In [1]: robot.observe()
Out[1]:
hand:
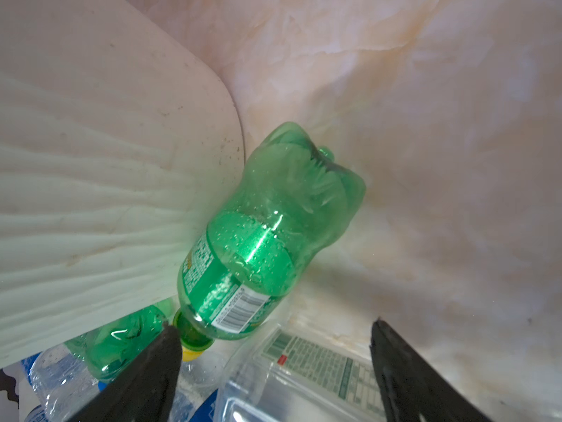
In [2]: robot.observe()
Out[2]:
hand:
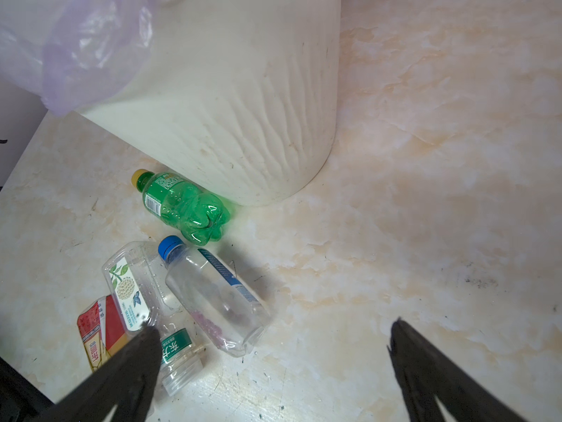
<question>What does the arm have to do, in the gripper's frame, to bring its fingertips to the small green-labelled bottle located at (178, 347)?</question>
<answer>103 millimetres to the left, 163 millimetres down and 102 millimetres forward, gripper frame.</answer>
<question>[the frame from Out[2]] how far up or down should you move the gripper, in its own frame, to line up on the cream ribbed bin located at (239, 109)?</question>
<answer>Target offset 68 millimetres up.</answer>
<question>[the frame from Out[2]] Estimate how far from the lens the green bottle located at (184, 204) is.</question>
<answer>290 millimetres or so.</answer>
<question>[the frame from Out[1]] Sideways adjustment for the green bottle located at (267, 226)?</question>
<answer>For the green bottle located at (267, 226): 2 millimetres to the left.</answer>
